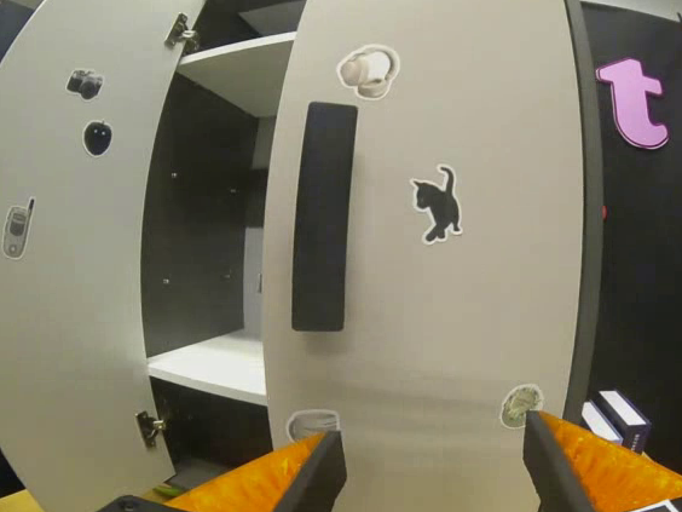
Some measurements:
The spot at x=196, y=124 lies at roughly 0.545 m from the camera.
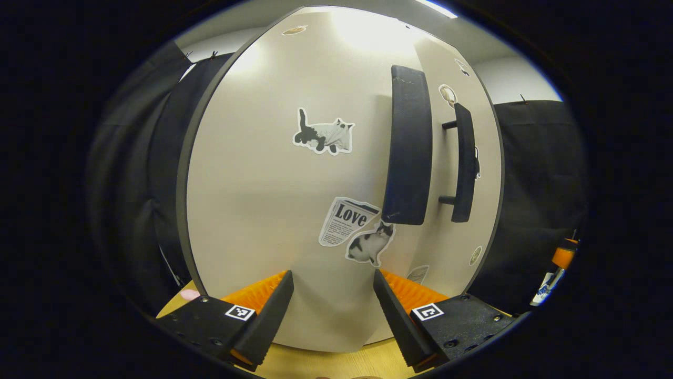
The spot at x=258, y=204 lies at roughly 0.135 m from the camera.
